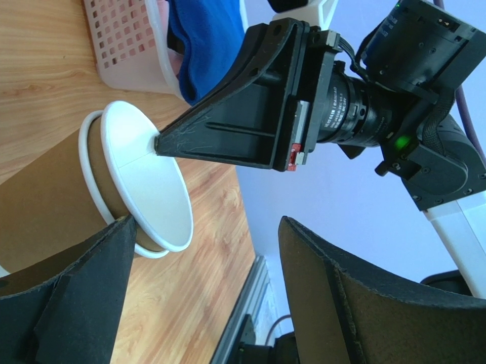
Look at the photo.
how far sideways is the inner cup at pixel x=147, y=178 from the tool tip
Something like 3.5 cm left.
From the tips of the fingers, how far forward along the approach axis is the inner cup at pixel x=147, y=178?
4.3 cm ahead.
